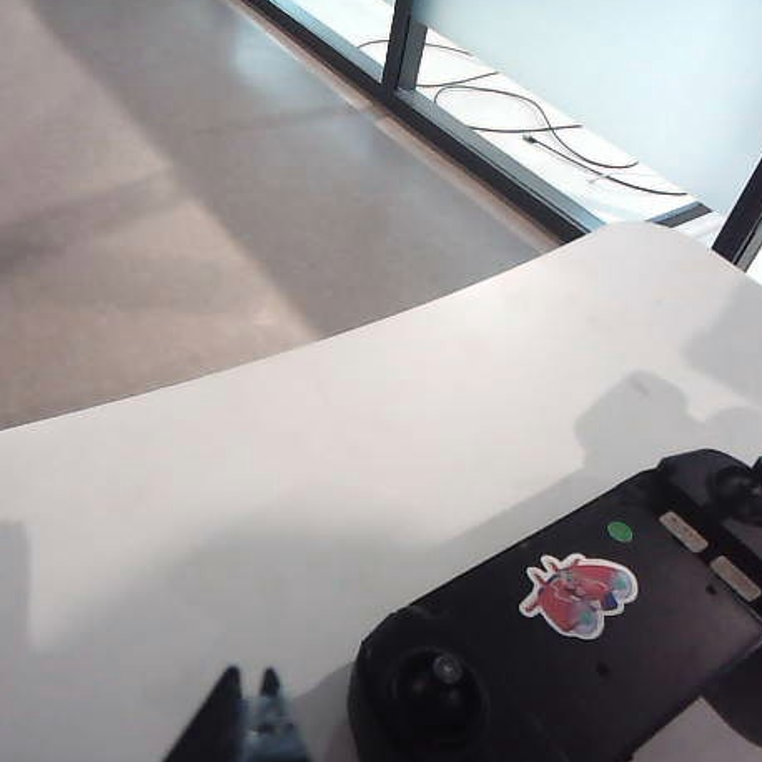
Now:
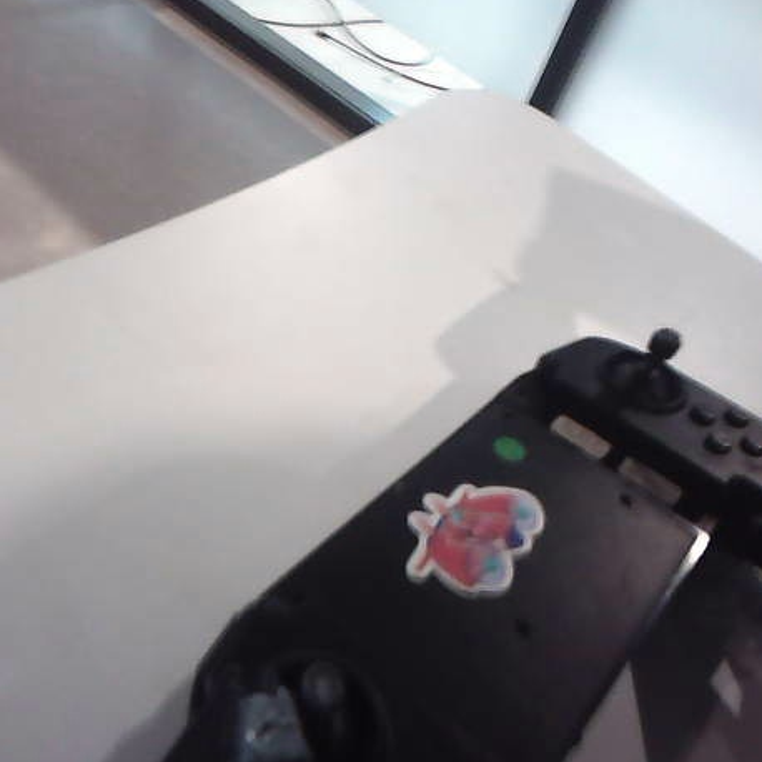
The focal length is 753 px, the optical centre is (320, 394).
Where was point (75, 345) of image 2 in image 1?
[296, 419]
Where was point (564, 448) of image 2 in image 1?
[667, 539]
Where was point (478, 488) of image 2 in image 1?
[587, 558]
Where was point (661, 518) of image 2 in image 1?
[738, 610]
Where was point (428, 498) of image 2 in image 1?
[545, 559]
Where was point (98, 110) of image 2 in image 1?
[319, 207]
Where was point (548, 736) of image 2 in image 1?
[611, 746]
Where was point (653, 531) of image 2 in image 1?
[728, 619]
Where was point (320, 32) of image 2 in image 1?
[528, 137]
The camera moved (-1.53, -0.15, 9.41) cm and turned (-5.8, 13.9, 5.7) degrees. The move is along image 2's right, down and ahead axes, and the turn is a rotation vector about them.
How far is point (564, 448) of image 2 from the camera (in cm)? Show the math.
Same point in image 1: (667, 539)
Lens distortion: small
With the camera's turn undone = (667, 539) rotated by (5.8, -13.9, -5.7) degrees = (469, 430)
Shift in x = 469 - 564 = -95 px
Pixels from centre = 469 - 320 = 149 px
Depth = (focal length × move right - pixels from centre × move ahead) / shift = (753 × (-1.53) - 149 × 9.41) / (-95) = (-1152.09 - 1402.09) / (-95) = -2554.18 / (-95) = 26.9 cm
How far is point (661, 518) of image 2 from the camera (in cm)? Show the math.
Same point in image 1: (738, 610)
Lens distortion: small
With the camera's turn undone = (738, 610) rotated by (5.8, -13.9, -5.7) degrees = (531, 484)
Shift in x = 531 - 661 = -130 px
Pixels from centre = 531 - 320 = 211 px
Depth = (focal length × move right - pixels from centre × move ahead) / shift = (753 × (-1.53) - 211 × 9.41) / (-130) = (-1152.09 - 1985.51) / (-130) = -3137.6 / (-130) = 24.1 cm
